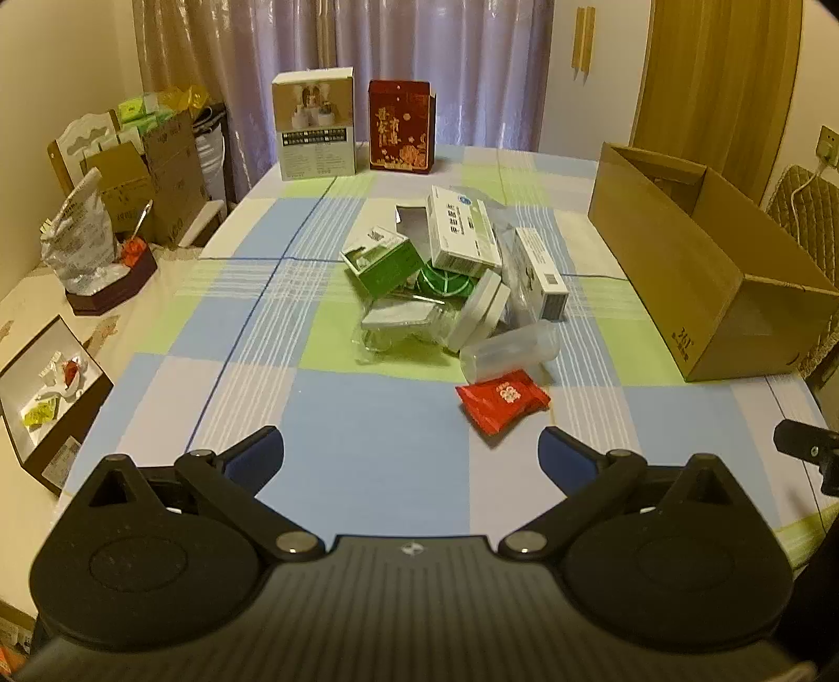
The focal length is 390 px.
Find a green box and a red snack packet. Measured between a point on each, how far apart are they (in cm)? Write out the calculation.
Green box: pixel (383, 263), depth ≈ 33.6 cm
Red snack packet: pixel (502, 400), depth ≈ 29.5 cm
Difference in the image plane ≈ 14.7 cm
Depth difference = 33.6 - 29.5 = 4.1 cm
Distance = sqrt(difference in the image plane^2 + depth difference^2) = sqrt(14.7^2 + 4.1^2) = 15.3 cm
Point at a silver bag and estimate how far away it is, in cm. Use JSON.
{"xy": [82, 247], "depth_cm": 78.9}
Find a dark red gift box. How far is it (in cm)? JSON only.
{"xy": [401, 126], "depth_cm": 58.9}
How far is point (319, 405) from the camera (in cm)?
31.0
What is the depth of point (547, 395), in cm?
31.0
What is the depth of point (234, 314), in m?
0.389
